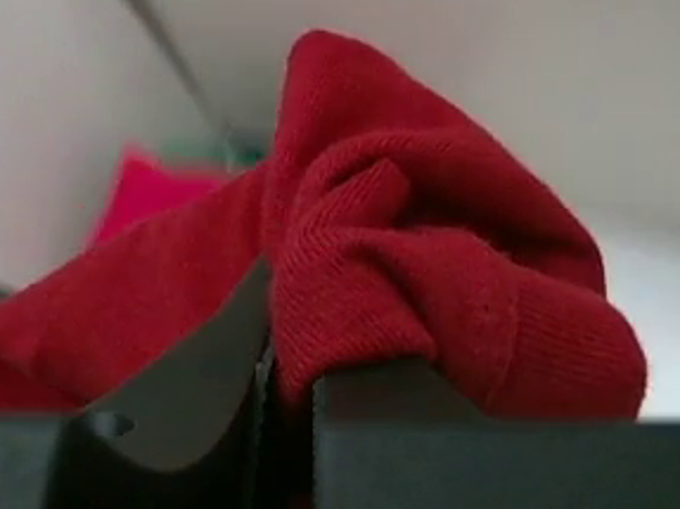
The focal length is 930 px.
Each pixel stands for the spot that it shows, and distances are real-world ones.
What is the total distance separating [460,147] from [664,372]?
636 millimetres

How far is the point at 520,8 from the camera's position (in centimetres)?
65.2

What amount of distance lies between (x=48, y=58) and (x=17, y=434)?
3.126ft

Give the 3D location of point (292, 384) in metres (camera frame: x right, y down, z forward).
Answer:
(-0.004, 0.012, 0.090)

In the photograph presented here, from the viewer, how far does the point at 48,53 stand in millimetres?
920

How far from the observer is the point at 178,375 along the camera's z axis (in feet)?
0.30

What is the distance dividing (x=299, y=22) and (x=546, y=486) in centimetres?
83.2

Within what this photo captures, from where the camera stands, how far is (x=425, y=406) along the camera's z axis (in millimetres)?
82

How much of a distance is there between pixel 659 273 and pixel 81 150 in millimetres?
591

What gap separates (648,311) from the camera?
746 millimetres

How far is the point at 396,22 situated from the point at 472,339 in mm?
674

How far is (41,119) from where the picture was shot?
3.059 ft

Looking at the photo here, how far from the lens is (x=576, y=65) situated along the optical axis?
66.8cm

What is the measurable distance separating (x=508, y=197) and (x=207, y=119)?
997 mm

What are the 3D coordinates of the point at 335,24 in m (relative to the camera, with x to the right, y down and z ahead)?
(-0.004, -0.203, 0.804)

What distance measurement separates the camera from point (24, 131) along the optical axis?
0.92 m

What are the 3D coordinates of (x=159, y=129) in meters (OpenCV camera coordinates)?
(-0.205, -0.144, 1.050)

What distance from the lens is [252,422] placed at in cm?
8.1
